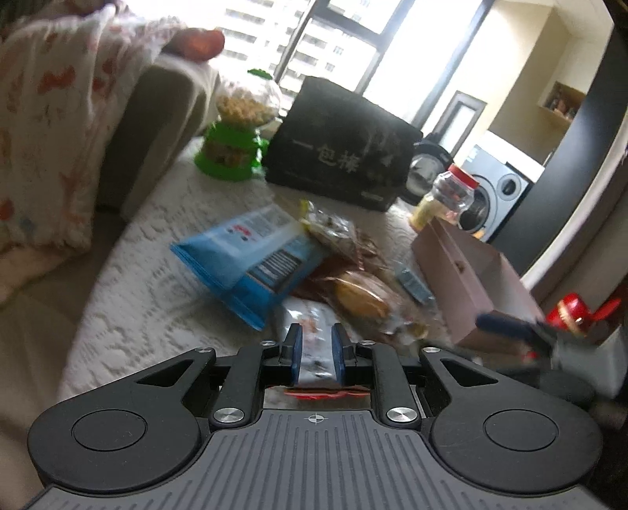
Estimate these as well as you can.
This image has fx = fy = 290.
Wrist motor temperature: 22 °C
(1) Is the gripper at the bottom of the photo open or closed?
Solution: The gripper is open, with a gap between its two fingers.
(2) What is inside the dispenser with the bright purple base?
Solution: The dispenser's base is actually green, and its clear top holds small, light-coloured pieces that look like snacks or nuts.
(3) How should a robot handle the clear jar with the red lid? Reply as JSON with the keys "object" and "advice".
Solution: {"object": "clear jar with red lid", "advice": "Grip it around the body with gentle, even force and keep it upright."}
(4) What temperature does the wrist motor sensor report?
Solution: The wrist motor sensor reports 22 °C.
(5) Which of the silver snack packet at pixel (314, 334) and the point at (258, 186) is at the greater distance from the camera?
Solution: The point at (258, 186) lies farther out.
